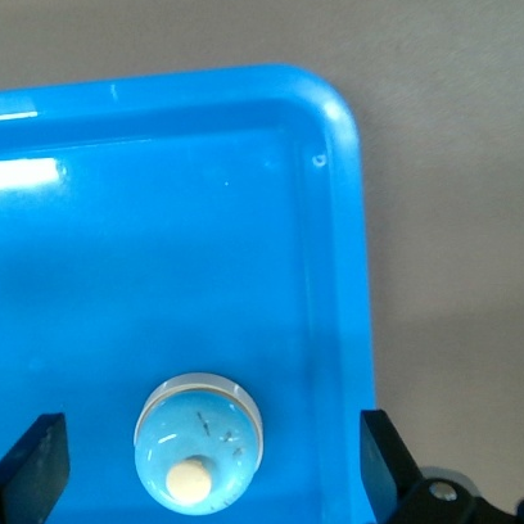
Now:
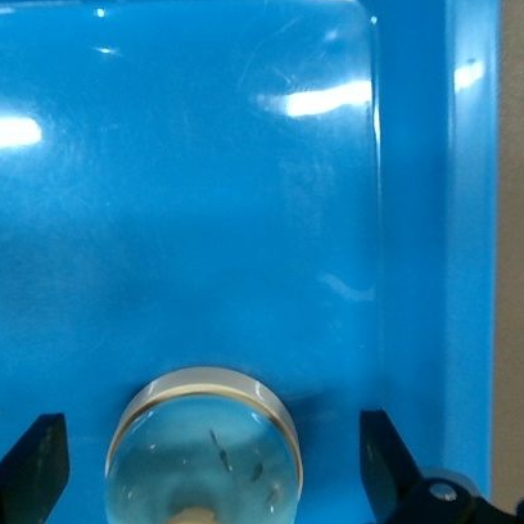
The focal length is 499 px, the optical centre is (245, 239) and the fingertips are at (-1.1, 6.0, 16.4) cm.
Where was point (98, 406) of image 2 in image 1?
[127, 401]
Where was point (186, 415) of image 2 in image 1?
[183, 404]
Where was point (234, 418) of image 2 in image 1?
[213, 404]
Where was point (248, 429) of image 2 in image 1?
[222, 411]
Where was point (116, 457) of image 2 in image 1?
[141, 433]
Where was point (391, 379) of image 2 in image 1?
[314, 363]
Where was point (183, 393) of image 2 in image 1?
[182, 390]
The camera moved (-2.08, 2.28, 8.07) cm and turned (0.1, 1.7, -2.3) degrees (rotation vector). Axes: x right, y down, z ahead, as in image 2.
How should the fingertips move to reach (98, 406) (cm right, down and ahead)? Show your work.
In image 1: (127, 401)
Lens distortion: small
With the camera's turn undone = (127, 401) rotated by (-0.1, -1.7, 2.3) degrees = (105, 398)
Shift in y = 398 - 406 = -8 px, too small to triangulate
Estimated depth ≈ 16.9 cm
Right of the camera = (x - centre x) * depth / focal length = (98 - 245) * 16.9 / 499 = -5.0 cm
Down from the camera = (y - centre y) * depth / focal length = (406 - 239) * 16.9 / 499 = 5.7 cm
Offset = (right, down, depth) - fingertips = (-5.0, 5.7, 16.9) - (-1.1, 6.0, 16.4) = (-3.9, -0.3, 0.5) cm
Between the fingers? maybe
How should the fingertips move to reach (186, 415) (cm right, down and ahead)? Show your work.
In image 1: (183, 404)
Lens distortion: small
With the camera's turn undone = (183, 404) rotated by (-0.1, -1.7, 2.3) degrees = (161, 403)
Shift in x = 161 - 186 = -25 px
Pixels from centre = 161 - 245 = -84 px
Depth = (focal length * move right - pixels from centre * move ahead) / shift = (499 * (-2.08) - (-84) * 8.07) / (-25) = (-1037.92 - (-677.88)) / (-25) = -360.04 / (-25) = 14.4 cm
Right of the camera = (x - centre x) * depth / focal length = (186 - 245) * 14.4 / 499 = -1.7 cm
Down from the camera = (y - centre y) * depth / focal length = (415 - 239) * 14.4 / 499 = 5.1 cm
Offset = (right, down, depth) - fingertips = (-1.7, 5.1, 14.4) - (-1.1, 6.0, 16.4) = (-0.6, -0.9, -2.0) cm
Between the fingers? maybe
